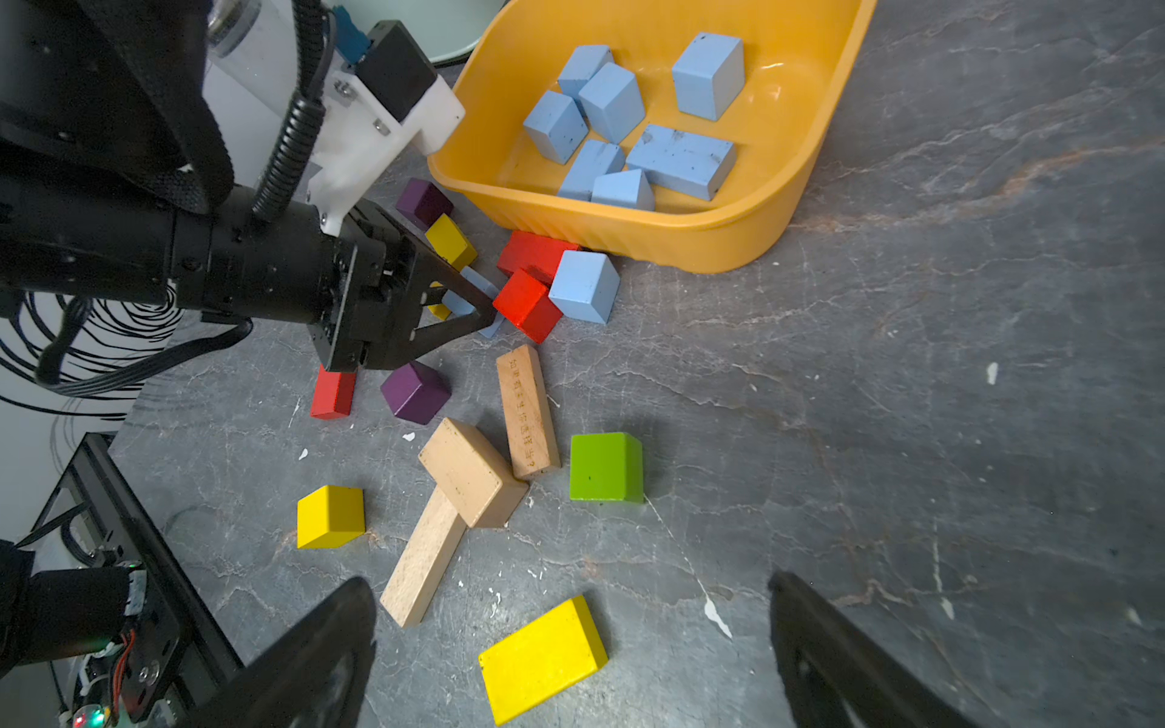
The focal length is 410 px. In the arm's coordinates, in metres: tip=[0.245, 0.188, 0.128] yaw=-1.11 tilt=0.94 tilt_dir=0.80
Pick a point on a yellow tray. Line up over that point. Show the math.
Yellow tray: at (726, 241)
Going straight down, the gripper lands at: (676, 571)
Gap right in the picture ~ 0.045 m
Gap up in the picture ~ 0.132 m
Picture right, in the arm's axes = (cos(yaw), sin(yaw)) = (cos(-1.11), sin(-1.11)) = (0.445, -0.896)
Picture up, in the arm's axes = (-sin(yaw), cos(yaw)) = (0.896, 0.445)
Move = gap right * picture right + gap up * picture up = 0.045 * (0.445, -0.896) + 0.132 * (0.896, 0.445) = (0.138, 0.018) m
Goal = tip + move = (0.245, 0.188) + (0.138, 0.018) = (0.383, 0.206) m
Length of the move = sqrt(0.138**2 + 0.018**2) = 0.139 m
Lined up already (within 0.02 m)? 0.139 >= 0.02, so no
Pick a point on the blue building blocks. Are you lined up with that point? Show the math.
Blue building blocks: at (613, 102)
Going straight down, the gripper lands at: (676, 571)
Gap right in the picture ~ -0.008 m
Gap up in the picture ~ 0.258 m
Picture right, in the arm's axes = (cos(yaw), sin(yaw)) = (cos(-1.11), sin(-1.11)) = (0.445, -0.896)
Picture up, in the arm's axes = (-sin(yaw), cos(yaw)) = (0.896, 0.445)
Move = gap right * picture right + gap up * picture up = -0.008 * (0.445, -0.896) + 0.258 * (0.896, 0.445) = (0.228, 0.122) m
Goal = tip + move = (0.245, 0.188) + (0.228, 0.122) = (0.473, 0.310) m
Length of the move = sqrt(0.228**2 + 0.122**2) = 0.259 m
Lined up (within 0.02 m)? 0.259 >= 0.02, so no
